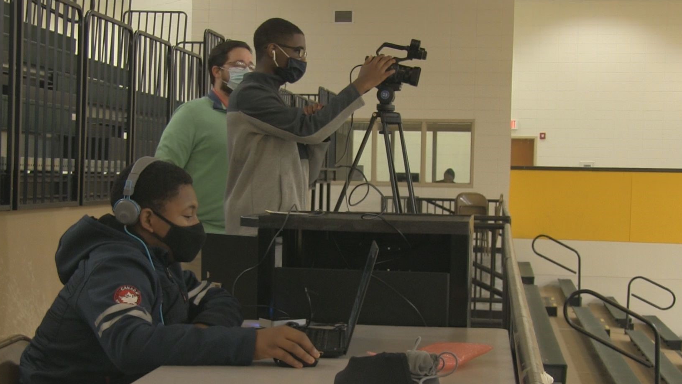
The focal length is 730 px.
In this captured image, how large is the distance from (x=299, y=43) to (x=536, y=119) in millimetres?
12262

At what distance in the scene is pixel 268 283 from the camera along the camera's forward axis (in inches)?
79.7

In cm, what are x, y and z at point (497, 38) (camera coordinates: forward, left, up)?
(993, -211, 207)

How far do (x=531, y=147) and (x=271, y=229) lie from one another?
12.8m

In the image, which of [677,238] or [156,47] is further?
[677,238]

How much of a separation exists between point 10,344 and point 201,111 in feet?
4.54

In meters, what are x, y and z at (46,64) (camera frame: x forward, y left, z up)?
(3.43, 1.39, 0.60)

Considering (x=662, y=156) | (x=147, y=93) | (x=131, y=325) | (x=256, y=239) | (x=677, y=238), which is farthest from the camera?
(x=662, y=156)

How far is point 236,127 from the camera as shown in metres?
2.24

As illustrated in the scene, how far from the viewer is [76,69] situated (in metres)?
3.77

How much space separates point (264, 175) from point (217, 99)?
72cm

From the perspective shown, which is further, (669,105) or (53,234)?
(669,105)

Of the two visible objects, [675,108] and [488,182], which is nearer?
[488,182]

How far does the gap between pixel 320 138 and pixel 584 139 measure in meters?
12.6

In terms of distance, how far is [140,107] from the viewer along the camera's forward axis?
454 centimetres

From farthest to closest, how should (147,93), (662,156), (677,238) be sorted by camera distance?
(662,156) > (677,238) > (147,93)

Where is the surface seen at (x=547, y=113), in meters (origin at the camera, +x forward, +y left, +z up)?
(13.91, -3.91, 1.49)

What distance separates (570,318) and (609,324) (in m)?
0.69

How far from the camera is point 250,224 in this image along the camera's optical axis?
200 cm

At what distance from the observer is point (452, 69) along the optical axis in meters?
10.0

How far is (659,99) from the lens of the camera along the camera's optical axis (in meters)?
13.6

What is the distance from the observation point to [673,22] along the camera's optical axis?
1363 cm

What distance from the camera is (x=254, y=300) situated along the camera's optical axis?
236 cm
